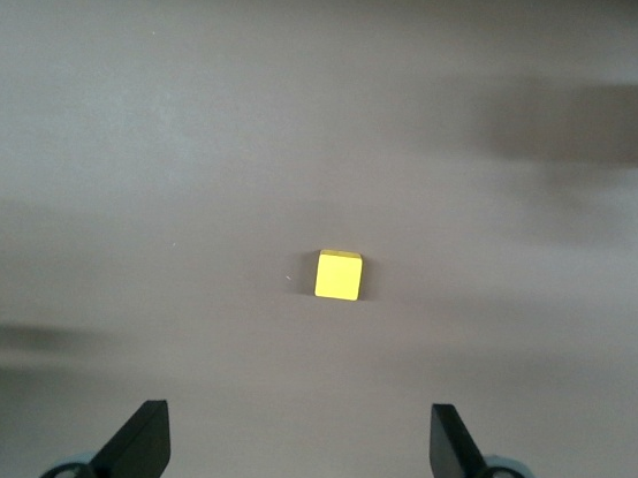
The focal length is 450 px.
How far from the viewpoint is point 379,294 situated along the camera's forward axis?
56.1 cm

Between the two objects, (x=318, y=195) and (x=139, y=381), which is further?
(x=139, y=381)

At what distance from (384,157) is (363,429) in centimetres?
35.5

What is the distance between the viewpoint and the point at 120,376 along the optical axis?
59.1cm

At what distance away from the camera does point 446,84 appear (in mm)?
530

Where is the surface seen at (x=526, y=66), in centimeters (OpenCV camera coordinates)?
(24.7, -20.5, 52.3)

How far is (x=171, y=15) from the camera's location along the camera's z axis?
1.767ft

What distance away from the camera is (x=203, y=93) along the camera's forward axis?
0.55 metres

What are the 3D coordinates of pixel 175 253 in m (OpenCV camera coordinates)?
(-0.181, 0.019, 0.569)

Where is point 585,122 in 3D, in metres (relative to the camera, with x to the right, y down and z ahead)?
(0.321, -0.140, 0.526)

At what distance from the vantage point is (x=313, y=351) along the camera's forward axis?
0.57m

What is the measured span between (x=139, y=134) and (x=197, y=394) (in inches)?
13.43

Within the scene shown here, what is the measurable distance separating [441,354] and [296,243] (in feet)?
0.77

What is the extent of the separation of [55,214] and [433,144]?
18.89 inches

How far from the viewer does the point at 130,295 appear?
1.896 ft

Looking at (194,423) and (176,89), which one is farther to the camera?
(194,423)

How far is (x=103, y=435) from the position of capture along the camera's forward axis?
60.2cm

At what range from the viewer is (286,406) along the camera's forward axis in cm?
58.4

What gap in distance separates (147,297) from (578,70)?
0.60m

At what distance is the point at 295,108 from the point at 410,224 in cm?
19.8
